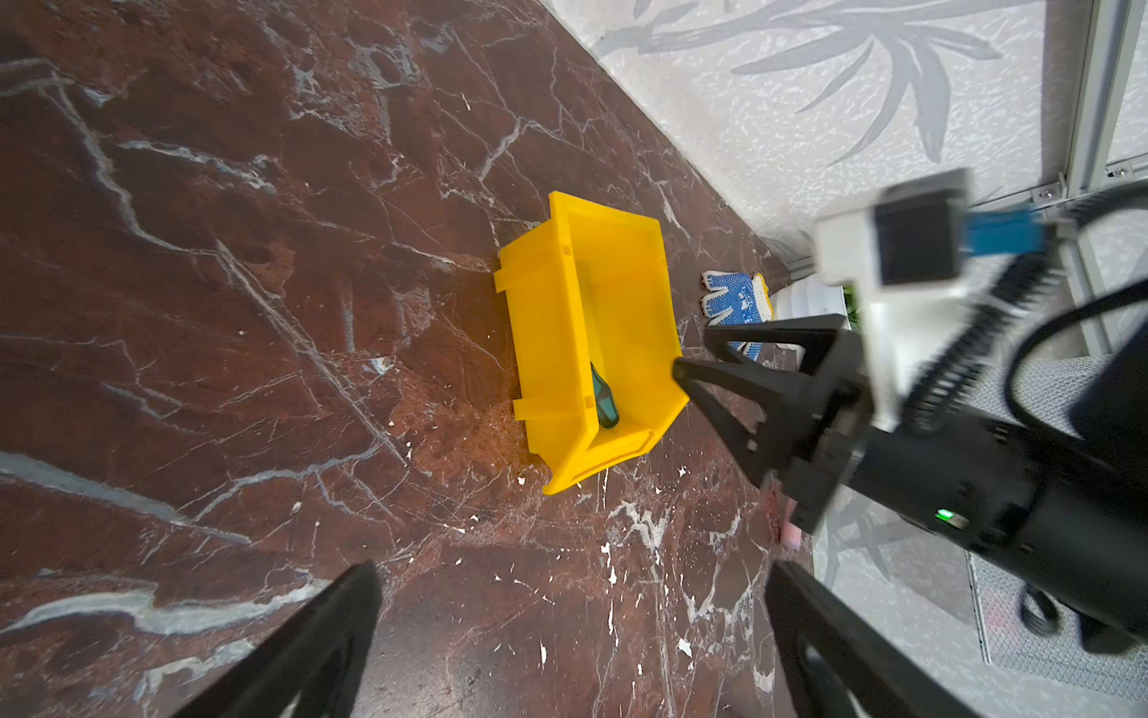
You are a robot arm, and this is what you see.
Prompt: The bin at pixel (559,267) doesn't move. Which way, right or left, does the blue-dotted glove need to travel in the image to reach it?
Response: left

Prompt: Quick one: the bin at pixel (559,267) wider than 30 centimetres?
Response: No

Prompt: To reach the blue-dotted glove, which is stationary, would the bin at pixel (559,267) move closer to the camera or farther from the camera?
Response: farther

